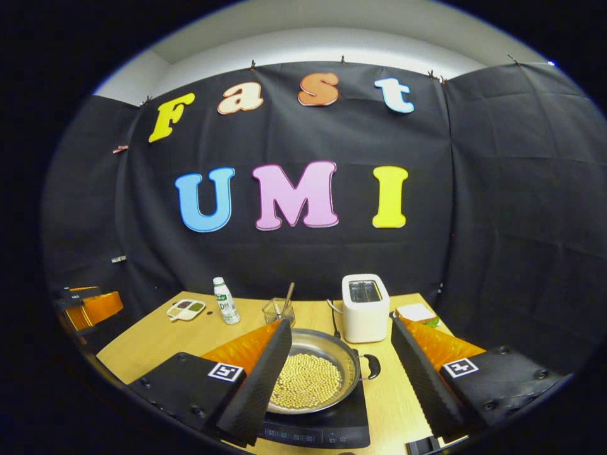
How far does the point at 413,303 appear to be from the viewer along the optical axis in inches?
25.31

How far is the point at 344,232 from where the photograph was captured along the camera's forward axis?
2.890 feet

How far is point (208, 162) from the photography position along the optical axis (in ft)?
2.810

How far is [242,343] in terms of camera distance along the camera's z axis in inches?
3.93

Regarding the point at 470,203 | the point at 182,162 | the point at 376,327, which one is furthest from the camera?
the point at 182,162

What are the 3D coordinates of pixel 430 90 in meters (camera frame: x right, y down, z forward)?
(0.688, -0.940, 0.755)

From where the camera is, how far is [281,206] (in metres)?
0.877

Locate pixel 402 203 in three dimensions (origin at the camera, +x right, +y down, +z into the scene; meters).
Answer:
(0.446, -0.127, 0.847)

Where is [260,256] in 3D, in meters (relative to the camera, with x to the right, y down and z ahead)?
(-0.202, 0.147, 0.919)

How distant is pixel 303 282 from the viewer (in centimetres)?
92.9

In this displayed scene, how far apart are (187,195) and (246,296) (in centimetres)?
63.2

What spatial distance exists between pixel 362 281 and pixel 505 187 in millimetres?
783

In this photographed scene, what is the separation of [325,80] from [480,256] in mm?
1254

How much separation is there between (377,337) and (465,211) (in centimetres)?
79.4

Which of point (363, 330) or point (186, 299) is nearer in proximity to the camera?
point (363, 330)

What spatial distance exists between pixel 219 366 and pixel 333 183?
854 millimetres

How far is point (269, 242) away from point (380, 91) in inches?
40.66

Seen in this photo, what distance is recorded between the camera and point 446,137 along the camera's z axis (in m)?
0.785

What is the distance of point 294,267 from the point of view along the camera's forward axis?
0.919 m

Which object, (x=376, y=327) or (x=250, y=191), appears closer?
(x=376, y=327)

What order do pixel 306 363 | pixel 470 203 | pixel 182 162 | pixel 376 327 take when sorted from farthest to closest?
pixel 182 162 → pixel 470 203 → pixel 376 327 → pixel 306 363

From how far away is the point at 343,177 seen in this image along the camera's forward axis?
0.847 meters
